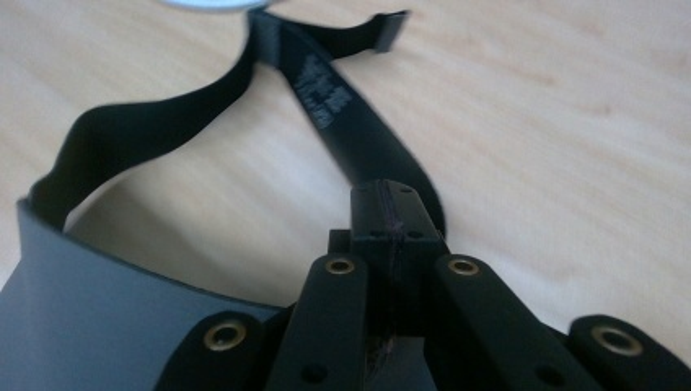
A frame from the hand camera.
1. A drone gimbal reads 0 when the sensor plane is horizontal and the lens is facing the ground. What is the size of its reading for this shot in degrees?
25 deg
